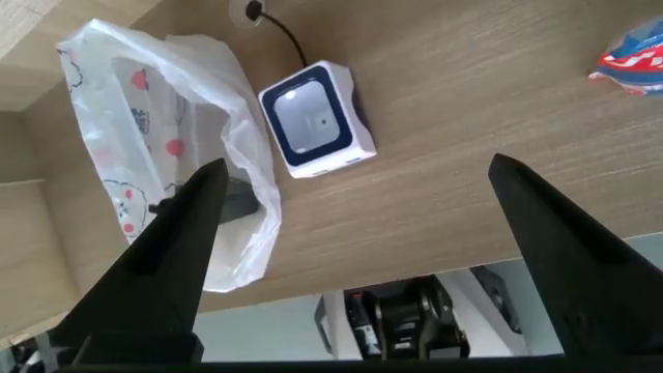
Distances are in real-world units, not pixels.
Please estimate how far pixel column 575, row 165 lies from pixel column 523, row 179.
The actual distance between pixel column 575, row 165 and pixel column 523, row 179 is close to 0.288 m.

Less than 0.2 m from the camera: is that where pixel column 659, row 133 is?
No

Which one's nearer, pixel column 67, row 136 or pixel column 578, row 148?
Between pixel column 67, row 136 and pixel column 578, row 148, the one that comes first in depth is pixel column 578, row 148.

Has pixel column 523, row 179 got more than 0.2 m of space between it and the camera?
No

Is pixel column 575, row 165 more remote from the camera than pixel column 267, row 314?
No

